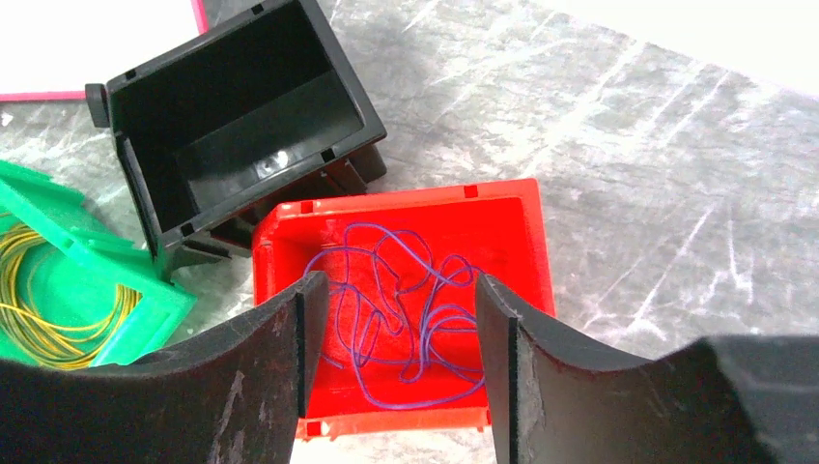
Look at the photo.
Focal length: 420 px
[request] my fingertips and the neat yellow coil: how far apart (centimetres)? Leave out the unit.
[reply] 31
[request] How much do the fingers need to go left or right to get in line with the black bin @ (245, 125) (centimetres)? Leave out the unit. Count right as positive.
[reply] -13
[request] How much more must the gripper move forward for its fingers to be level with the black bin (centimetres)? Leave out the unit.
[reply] 19
